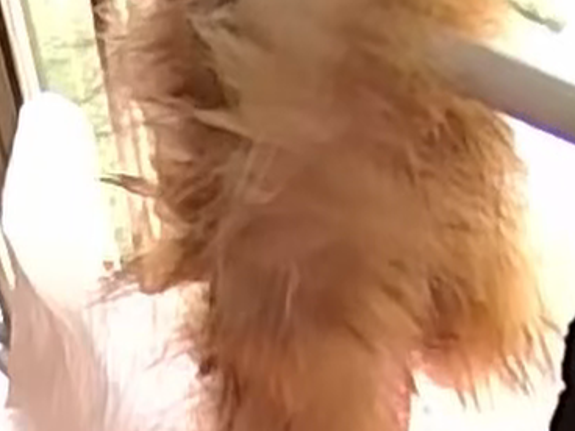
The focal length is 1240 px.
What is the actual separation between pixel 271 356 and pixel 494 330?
9.2 centimetres

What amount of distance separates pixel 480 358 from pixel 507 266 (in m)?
0.052

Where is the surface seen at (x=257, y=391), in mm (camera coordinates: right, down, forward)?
(-11, 63, 457)

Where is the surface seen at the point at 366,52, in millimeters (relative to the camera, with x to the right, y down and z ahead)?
(23, -47, 361)

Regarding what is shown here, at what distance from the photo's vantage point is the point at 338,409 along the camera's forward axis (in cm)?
46.9

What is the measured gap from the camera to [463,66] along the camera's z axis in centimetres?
34.7

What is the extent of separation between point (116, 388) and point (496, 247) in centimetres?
40.1

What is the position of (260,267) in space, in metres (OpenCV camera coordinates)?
(-0.010, 0.018, 0.430)

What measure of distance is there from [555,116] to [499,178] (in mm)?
75

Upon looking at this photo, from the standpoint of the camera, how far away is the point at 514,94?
1.139ft

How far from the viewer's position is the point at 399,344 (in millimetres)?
454

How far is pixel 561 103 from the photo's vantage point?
34.6 centimetres

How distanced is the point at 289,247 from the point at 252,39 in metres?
0.080

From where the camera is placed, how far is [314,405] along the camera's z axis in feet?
1.531

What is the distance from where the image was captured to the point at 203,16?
366mm

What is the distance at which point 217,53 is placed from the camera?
0.369 m

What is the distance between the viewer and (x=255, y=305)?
43.6cm
